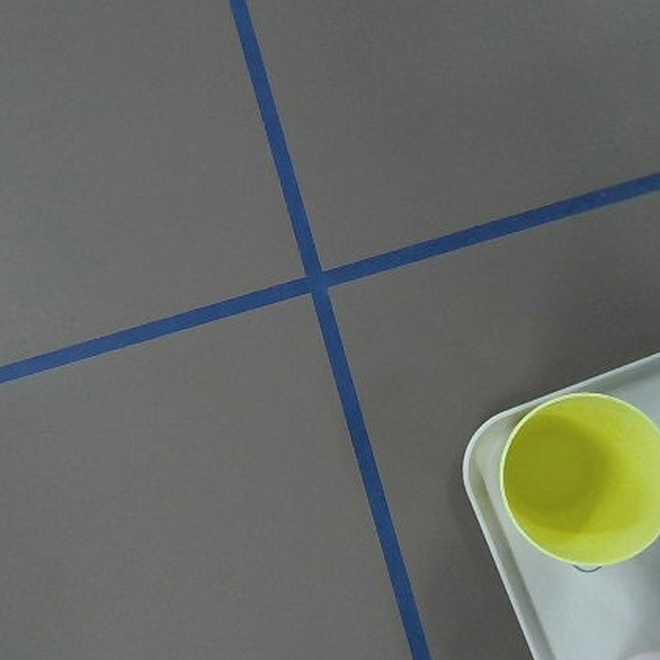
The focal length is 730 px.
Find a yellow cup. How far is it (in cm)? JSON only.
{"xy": [590, 477], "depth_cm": 40.1}
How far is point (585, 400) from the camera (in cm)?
35.4
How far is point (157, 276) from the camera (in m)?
0.443
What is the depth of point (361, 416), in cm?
42.3
